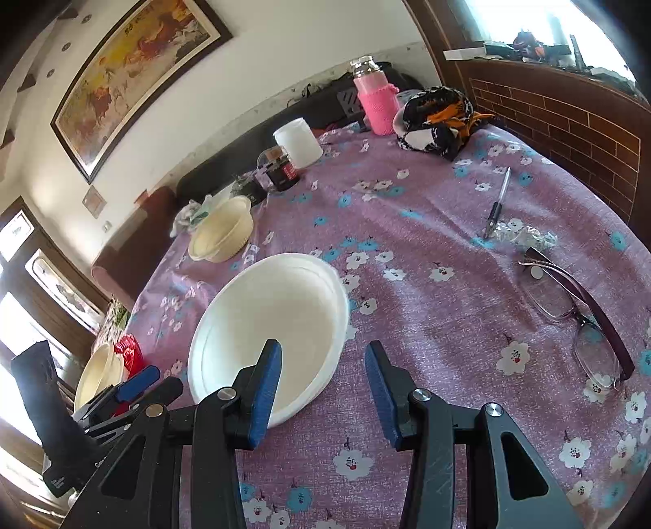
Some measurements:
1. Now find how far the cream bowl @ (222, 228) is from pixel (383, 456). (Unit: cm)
47.9 cm
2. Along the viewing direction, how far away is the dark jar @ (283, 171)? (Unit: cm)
48.8 cm
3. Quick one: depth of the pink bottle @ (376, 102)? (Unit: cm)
41.8 cm
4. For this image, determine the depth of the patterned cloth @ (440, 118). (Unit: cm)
31.7 cm
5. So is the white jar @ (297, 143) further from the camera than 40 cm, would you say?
yes
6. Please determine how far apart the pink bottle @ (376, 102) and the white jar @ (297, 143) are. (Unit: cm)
20.3 cm
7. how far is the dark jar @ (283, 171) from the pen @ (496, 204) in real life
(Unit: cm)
41.4 cm
